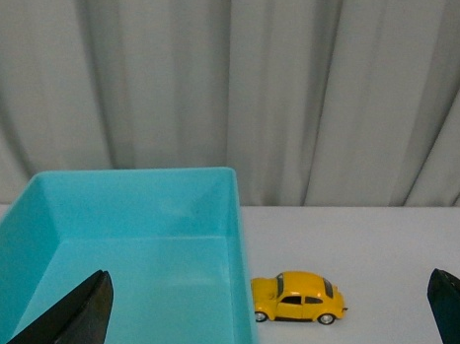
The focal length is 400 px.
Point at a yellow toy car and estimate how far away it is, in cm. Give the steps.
Pixel: (300, 296)
Opposite edges: (298, 319), (300, 271)
Apparent size = √((300 - 298)² + (319 - 271)²) = 48 px
Actual size ≈ 4.8 cm
Depth = focal length × actual size / apparent size = 400 × 4.8 / 48 = 40.0 cm
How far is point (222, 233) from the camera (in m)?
0.521
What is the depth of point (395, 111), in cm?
49.3
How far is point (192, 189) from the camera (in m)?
0.486
